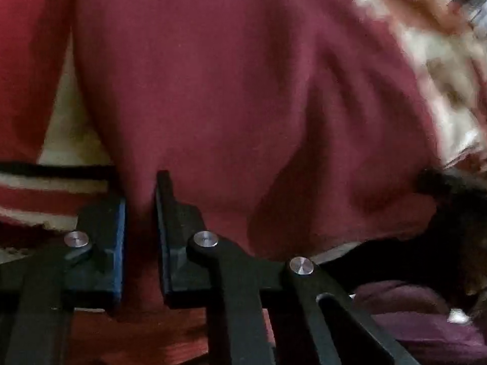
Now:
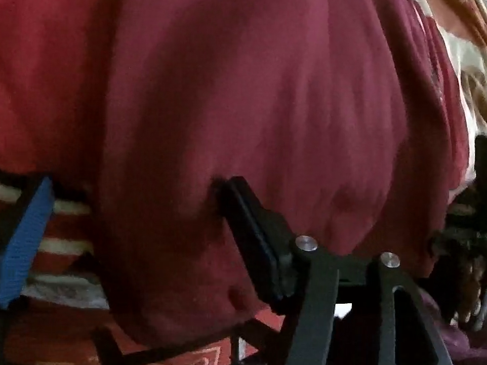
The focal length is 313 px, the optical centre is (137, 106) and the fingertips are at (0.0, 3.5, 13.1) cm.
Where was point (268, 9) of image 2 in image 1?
[203, 24]
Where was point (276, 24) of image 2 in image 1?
[212, 36]
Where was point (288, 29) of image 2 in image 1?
[224, 40]
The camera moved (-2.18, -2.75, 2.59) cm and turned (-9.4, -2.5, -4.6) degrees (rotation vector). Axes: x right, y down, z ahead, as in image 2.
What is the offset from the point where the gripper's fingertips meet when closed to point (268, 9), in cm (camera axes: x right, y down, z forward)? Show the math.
Match in image 1: (203, 24)
Lens distortion: too large to triangulate
Depth: about 13.7 cm
Right of the camera: about 6.3 cm
Down from the camera: about -4.7 cm
Offset = (right, down, depth) - fingertips = (6.3, -4.7, 13.7) - (0.0, 3.5, 13.1) = (6.3, -8.2, 0.6) cm
Between the fingers? no
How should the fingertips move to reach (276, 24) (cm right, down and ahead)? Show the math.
Match in image 1: (212, 36)
Lens distortion: too large to triangulate
Depth: about 13.6 cm
Right of the camera: about 6.7 cm
Down from the camera: about -4.0 cm
Offset = (right, down, depth) - fingertips = (6.7, -4.0, 13.6) - (0.0, 3.5, 13.1) = (6.7, -7.5, 0.5) cm
Between the fingers? no
